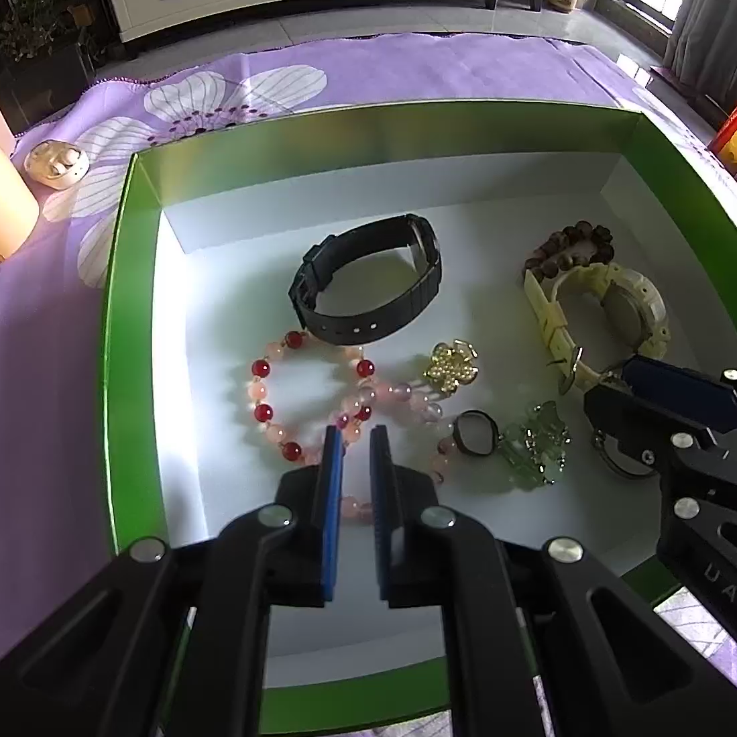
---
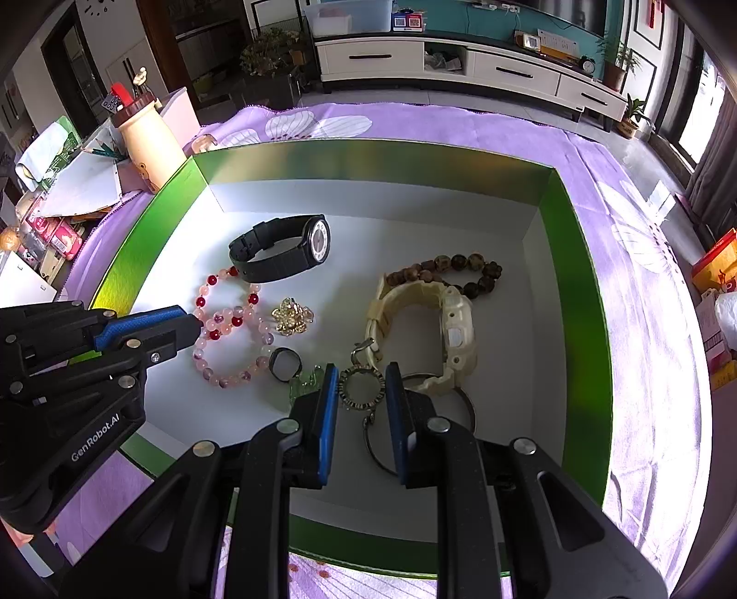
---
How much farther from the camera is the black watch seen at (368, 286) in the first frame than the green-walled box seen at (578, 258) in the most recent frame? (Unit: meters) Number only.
0.090
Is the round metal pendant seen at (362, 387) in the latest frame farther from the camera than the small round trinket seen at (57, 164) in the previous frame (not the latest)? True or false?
false
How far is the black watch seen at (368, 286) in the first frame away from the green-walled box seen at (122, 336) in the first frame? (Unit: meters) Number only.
0.119
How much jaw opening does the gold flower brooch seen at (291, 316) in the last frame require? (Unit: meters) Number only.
0.024
